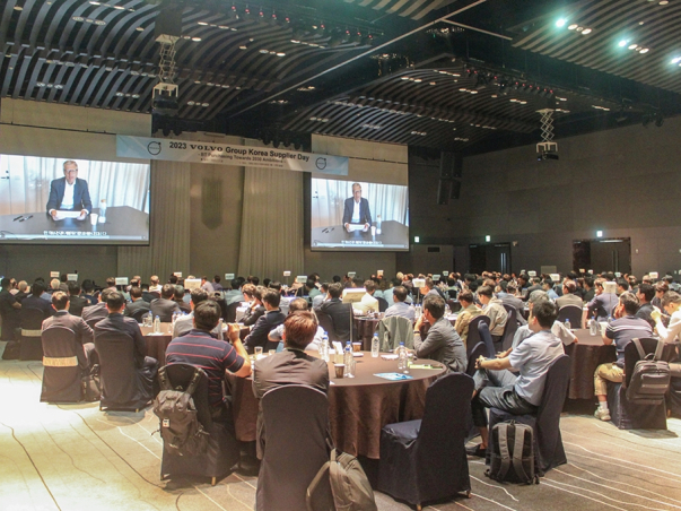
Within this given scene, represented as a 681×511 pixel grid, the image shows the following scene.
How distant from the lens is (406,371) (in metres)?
4.13

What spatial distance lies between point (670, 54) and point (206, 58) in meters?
9.22

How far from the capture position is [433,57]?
9.91 metres

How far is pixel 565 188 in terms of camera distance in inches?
666

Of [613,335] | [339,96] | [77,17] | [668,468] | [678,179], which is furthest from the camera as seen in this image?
[678,179]

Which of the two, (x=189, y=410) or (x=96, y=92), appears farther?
(x=96, y=92)

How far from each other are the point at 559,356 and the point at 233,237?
1298 cm

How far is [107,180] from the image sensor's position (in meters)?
13.2

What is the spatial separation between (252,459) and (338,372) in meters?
1.00

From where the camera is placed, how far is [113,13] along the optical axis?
8683mm

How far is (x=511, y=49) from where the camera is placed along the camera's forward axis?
415 inches

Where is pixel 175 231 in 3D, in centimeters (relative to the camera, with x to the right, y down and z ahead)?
(-435, -64, 1442)

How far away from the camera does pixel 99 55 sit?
10.1m

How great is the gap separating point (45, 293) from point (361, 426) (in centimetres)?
853

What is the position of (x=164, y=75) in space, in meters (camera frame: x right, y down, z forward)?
(-3.48, -3.56, 10.81)

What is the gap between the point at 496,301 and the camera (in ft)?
24.4

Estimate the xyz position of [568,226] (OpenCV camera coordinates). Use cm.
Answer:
(702, -89, 1670)

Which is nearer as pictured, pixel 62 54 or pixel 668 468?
pixel 668 468

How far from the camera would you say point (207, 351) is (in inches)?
142

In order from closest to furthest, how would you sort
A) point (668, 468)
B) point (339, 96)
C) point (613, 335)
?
1. point (668, 468)
2. point (613, 335)
3. point (339, 96)

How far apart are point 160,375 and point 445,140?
1573 cm

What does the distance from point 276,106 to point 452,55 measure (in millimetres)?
5666

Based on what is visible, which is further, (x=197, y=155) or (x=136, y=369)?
(x=197, y=155)
